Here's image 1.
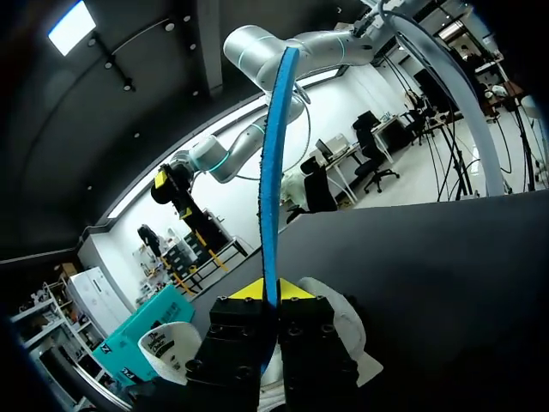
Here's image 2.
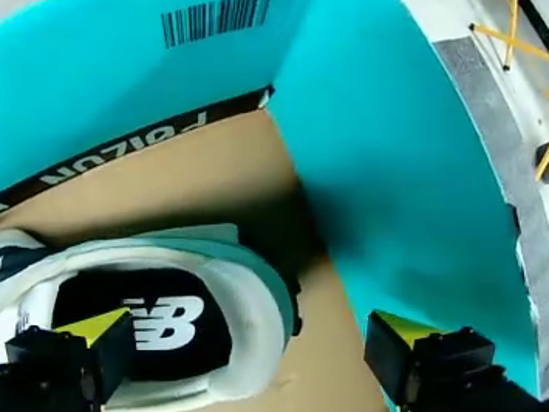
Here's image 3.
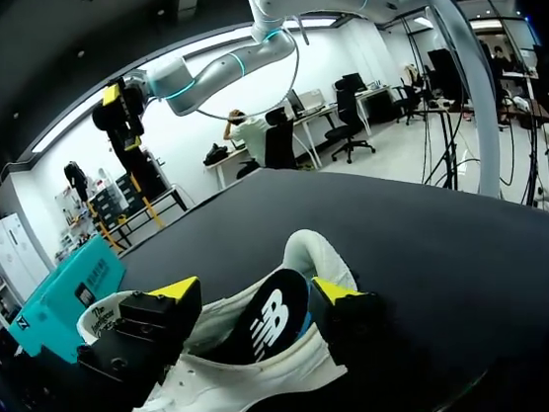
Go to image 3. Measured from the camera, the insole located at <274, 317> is 0.14 meters away.
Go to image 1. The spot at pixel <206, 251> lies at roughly 2.60 meters from the camera.
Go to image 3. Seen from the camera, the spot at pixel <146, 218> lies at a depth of 2.71 meters.
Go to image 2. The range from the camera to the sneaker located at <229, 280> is 0.10 meters.
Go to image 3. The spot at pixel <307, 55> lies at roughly 3.23 meters from the camera.
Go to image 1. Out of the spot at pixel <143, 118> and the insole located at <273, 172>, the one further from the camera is the spot at pixel <143, 118>.
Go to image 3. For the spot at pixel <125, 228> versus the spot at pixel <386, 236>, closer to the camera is the spot at pixel <386, 236>.
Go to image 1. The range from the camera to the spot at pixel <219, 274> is 3.06 meters.
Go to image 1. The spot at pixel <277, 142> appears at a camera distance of 0.07 meters.
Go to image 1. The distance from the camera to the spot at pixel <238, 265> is 0.85 meters.
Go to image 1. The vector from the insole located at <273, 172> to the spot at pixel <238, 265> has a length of 0.85 meters.
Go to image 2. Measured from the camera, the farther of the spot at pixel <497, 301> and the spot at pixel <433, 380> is the spot at pixel <497, 301>.
